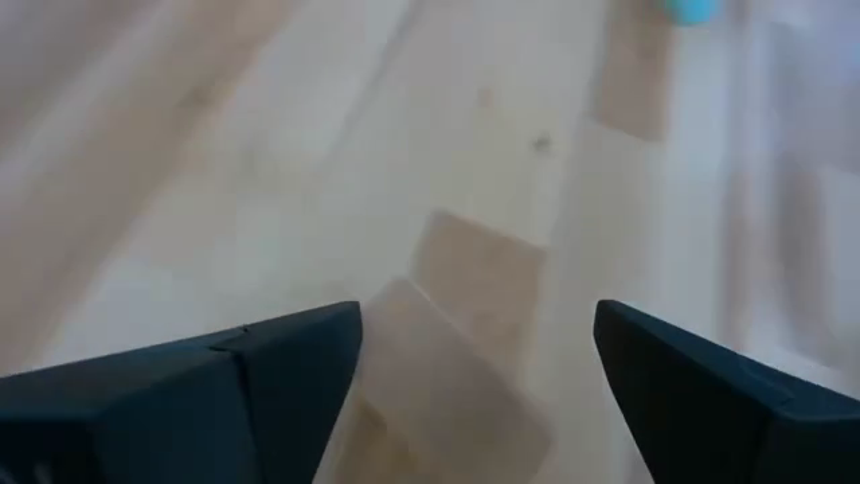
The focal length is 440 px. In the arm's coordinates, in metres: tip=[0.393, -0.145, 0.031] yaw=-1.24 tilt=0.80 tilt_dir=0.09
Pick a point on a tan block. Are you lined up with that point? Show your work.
Tan block: at (450, 383)
Going straight down, the gripper lands at: (436, 350)
Offset right in the picture ≈ 0.005 m
Offset up in the picture ≈ -0.010 m
Picture right, in the arm's axes = (cos(yaw), sin(yaw)) = (cos(-1.24), sin(-1.24)) = (0.325, -0.946)
Picture up, in the arm's axes = (-sin(yaw), cos(yaw)) = (0.946, 0.325)
Move = offset right × picture right + offset up × picture up = 0.005 × (0.325, -0.946) + (-0.010) × (0.946, 0.325) = (-0.008, -0.008) m
New position = tip + move = (0.393, -0.145) + (-0.008, -0.008) = (0.385, -0.153) m
Distance to move = √((-0.008)² + (-0.008)²) = 0.011 m
Lined up (within 0.02 m)? 0.011 < 0.02, so yes
